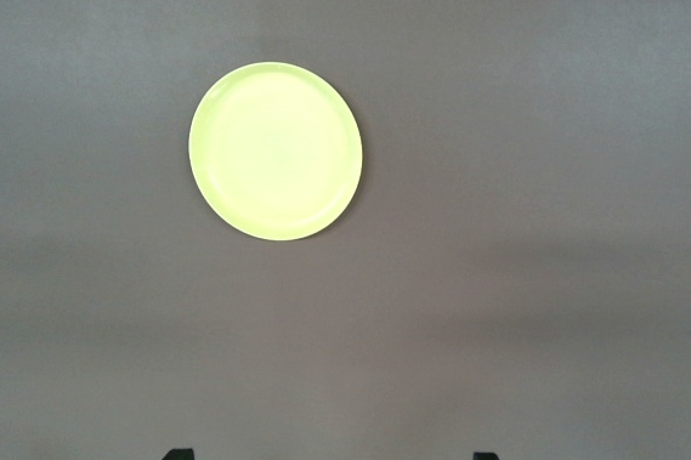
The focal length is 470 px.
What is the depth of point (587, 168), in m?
0.53
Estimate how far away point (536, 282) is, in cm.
56.7
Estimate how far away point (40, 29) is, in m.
0.47
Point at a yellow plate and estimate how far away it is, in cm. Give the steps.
Location: (273, 138)
Edge pixels: (212, 87), (339, 214)
Size in the image = √((339 - 212)² + (214 - 87)²) = 180 px
Physical size ≈ 18.5 cm
Depth = focal length × physical size / size in the image = 470 × 18.5 / 180 = 48.3 cm
